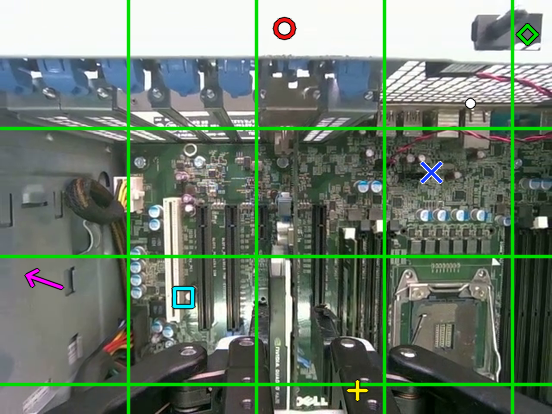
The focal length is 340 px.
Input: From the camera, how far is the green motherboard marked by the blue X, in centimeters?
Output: 24.4
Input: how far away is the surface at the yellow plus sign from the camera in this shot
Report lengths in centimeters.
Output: 7.9
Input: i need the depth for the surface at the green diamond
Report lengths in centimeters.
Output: 9.2
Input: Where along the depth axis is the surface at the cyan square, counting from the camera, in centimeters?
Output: 24.2
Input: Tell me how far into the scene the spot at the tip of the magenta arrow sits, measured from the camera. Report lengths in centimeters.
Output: 15.1
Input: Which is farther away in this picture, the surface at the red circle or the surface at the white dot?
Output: surface at the white dot
